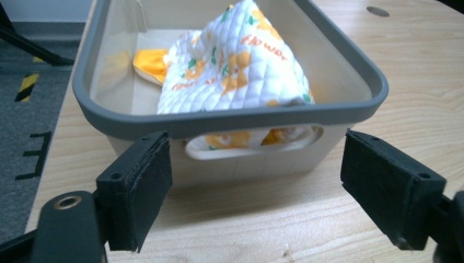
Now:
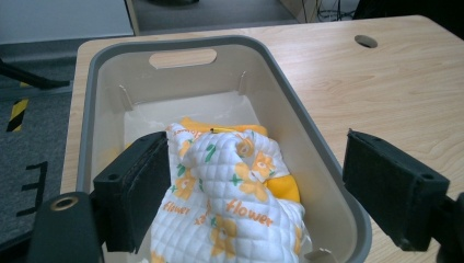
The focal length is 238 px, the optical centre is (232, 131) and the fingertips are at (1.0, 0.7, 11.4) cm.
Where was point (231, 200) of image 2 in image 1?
[246, 35]
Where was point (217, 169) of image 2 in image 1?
[232, 20]
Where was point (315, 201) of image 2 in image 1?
[326, 86]
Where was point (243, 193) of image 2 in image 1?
[259, 30]
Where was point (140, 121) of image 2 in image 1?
[154, 41]
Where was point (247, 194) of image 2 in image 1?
[263, 31]
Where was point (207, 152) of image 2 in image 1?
[222, 16]
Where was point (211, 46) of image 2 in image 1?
out of view
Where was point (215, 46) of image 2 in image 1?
out of view
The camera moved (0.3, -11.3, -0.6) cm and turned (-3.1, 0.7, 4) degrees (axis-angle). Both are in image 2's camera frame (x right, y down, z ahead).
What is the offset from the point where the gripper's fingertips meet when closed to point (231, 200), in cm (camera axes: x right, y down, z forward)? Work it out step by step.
Same point in image 1: (246, 35)
Lens distortion: small
With the camera's turn undone = (246, 35) rotated by (3.1, -0.7, -4) degrees = (236, 19)
Parallax in y = 19 - 200 = -181 px
Pixels from centre = 19 - 131 = -112 px
Depth = (focal length * move down - pixels from centre * move ahead) / parallax = (238 * (-11.3) - (-112) * (-0.6)) / (-181) = (-2689.4 - 67.2) / (-181) = -2756.6 / (-181) = 15.2 cm
Right of the camera = (x - centre x) * depth / focal length = (231 - 232) * 15.2 / 238 = -0.1 cm
Down from the camera = (y - centre y) * depth / focal length = (200 - 131) * 15.2 / 238 = 4.4 cm
Offset = (right, down, depth) - fingertips = (-0.1, 4.4, 15.2) - (1.0, 0.7, 11.4) = (-1.1, 3.7, 3.8) cm
Between the fingers? no
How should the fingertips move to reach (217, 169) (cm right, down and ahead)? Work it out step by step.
Same point in image 1: (232, 20)
Lens distortion: small
With the camera's turn undone = (232, 20) rotated by (3.1, -0.7, -4) degrees = (221, 4)
Parallax in y = 4 - 169 = -165 px
Pixels from centre = 4 - 131 = -127 px
Depth = (focal length * move down - pixels from centre * move ahead) / parallax = (238 * (-11.3) - (-127) * (-0.6)) / (-165) = (-2689.4 - 76.2) / (-165) = -2765.6 / (-165) = 16.8 cm
Right of the camera = (x - centre x) * depth / focal length = (217 - 232) * 16.8 / 238 = -1.1 cm
Down from the camera = (y - centre y) * depth / focal length = (169 - 131) * 16.8 / 238 = 2.7 cm
Offset = (right, down, depth) - fingertips = (-1.1, 2.7, 16.8) - (1.0, 0.7, 11.4) = (-2.1, 2.0, 5.4) cm
Between the fingers? no
